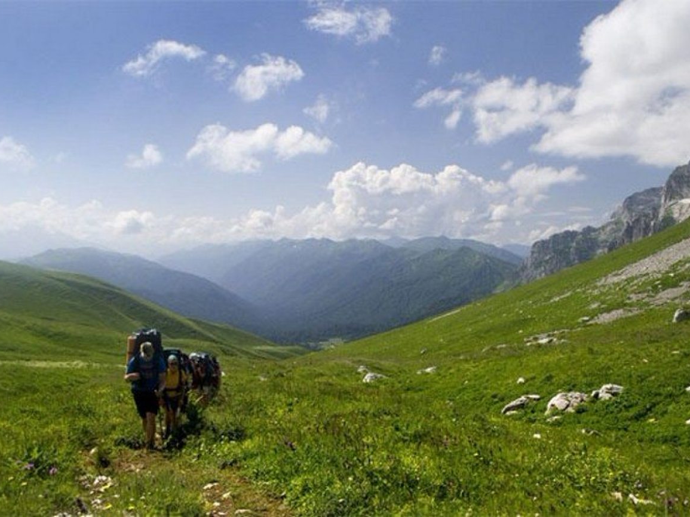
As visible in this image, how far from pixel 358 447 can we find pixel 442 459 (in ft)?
6.84

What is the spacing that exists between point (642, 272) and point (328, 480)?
231ft

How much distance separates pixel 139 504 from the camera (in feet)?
27.5

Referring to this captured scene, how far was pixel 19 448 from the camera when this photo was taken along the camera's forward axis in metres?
11.9

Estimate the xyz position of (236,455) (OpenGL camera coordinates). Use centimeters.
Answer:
(-264, -481, -1189)

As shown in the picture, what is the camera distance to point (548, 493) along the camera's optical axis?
914cm

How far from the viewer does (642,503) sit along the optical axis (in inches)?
335

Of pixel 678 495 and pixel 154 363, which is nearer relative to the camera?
pixel 678 495

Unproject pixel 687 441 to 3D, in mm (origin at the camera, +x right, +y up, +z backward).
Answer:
(10340, -5524, -14434)

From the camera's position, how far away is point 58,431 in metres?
14.3

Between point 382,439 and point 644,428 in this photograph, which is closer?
point 382,439

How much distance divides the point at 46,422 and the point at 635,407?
20369mm

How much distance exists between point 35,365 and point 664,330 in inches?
2288

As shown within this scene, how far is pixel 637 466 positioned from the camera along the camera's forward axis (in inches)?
423

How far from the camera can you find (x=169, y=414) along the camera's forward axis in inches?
579

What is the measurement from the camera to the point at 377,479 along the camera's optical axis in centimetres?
959

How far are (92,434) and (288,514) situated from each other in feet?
27.9

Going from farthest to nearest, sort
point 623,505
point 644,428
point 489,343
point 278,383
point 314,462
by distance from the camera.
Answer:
1. point 489,343
2. point 278,383
3. point 644,428
4. point 314,462
5. point 623,505

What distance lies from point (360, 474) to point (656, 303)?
4827 centimetres

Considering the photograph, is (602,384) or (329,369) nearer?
(602,384)

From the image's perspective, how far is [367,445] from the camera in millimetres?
11952

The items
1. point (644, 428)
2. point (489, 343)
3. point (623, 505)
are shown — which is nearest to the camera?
point (623, 505)

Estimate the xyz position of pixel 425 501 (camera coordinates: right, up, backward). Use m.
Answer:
(1.42, -4.30, -8.55)
